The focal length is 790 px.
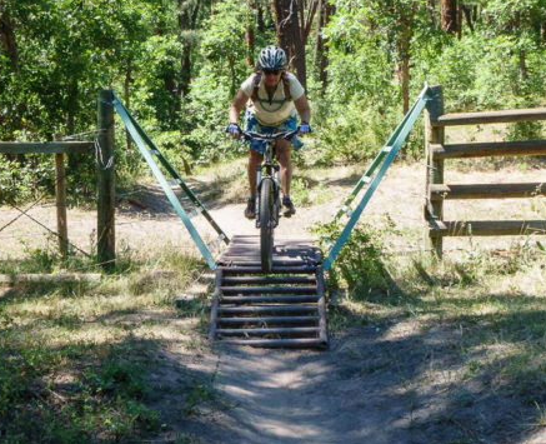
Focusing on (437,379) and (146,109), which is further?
(146,109)

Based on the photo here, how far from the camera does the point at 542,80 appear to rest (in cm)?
2113

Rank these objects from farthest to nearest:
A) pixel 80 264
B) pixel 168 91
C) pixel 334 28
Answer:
pixel 168 91 > pixel 334 28 > pixel 80 264

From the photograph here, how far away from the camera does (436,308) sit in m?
7.26

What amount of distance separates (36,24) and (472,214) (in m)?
8.28

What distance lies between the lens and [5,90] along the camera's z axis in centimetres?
1452

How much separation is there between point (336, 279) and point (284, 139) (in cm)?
159

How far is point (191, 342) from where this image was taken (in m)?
6.67

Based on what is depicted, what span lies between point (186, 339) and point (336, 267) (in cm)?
237

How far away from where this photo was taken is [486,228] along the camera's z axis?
28.2 feet

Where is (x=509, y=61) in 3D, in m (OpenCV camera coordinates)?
(5.96, -4.04, 20.10)

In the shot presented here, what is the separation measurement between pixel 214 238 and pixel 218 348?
472 cm

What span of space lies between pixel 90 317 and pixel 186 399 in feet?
7.23

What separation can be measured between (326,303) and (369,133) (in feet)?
35.4

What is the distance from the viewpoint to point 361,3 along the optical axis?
16040mm

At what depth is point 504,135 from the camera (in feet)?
55.9

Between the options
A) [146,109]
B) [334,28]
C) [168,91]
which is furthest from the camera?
[168,91]

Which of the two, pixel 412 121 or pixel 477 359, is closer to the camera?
pixel 477 359

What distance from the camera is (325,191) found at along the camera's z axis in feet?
49.0

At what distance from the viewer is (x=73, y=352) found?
544cm

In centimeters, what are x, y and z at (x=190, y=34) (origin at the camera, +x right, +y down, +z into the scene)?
(-320, -727, 3037)

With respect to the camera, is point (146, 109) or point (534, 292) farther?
point (146, 109)

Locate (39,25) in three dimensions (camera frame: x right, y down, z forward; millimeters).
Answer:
(-4214, -3538, 14022)
